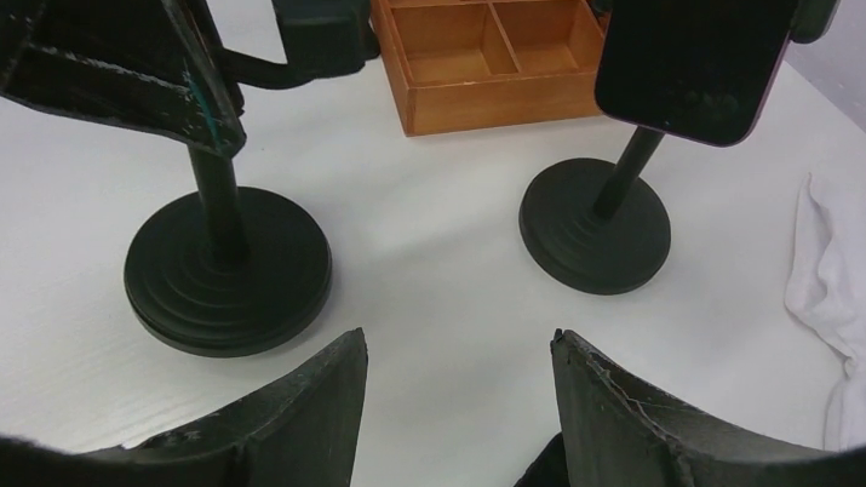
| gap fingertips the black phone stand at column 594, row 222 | 0.245 meters |
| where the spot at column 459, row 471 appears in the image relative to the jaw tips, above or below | below |
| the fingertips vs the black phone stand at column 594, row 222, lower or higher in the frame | lower |
